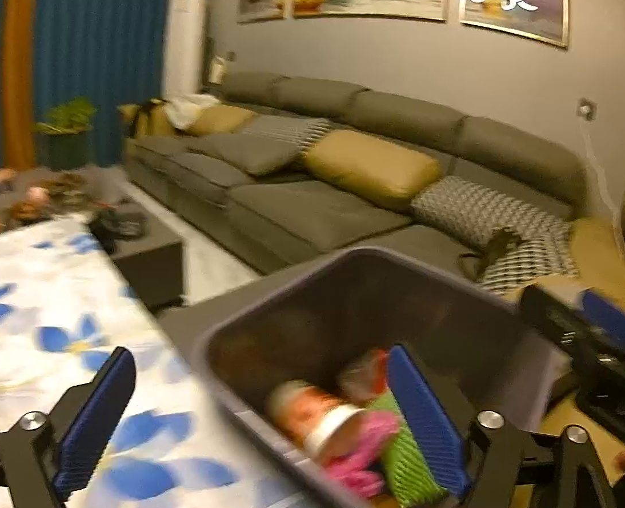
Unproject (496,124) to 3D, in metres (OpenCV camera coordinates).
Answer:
(0.883, -0.595, 1.396)

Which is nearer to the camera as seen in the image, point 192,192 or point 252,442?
point 252,442

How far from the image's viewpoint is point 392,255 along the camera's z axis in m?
0.344

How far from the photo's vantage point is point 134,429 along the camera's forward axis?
194 mm

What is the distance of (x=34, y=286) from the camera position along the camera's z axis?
0.293 m

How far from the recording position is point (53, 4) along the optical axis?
5.466 feet

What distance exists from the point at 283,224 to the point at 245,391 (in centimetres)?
102.8

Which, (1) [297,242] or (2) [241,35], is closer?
(1) [297,242]

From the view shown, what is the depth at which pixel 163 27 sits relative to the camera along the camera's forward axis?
2529 mm

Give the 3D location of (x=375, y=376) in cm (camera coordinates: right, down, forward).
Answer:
(7.4, 13.8, 37.5)

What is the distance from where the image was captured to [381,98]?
1731mm

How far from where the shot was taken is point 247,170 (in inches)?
63.56

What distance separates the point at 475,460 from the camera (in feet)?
0.203

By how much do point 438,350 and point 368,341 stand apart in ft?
0.268

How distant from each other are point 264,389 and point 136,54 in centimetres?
328.9

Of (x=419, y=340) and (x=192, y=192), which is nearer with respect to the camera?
(x=419, y=340)

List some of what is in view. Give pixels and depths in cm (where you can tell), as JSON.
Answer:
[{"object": "pink bag", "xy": [361, 460], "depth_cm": 26.8}, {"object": "green foam net", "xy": [409, 466]}, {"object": "dark grey trash bin", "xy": [518, 328], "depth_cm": 27.1}, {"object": "grey sofa", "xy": [324, 214], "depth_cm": 130.2}, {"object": "dark coffee table", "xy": [147, 243], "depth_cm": 88.5}, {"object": "orange-and-white cup", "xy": [318, 417], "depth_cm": 27.4}]

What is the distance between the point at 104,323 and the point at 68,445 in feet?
0.867
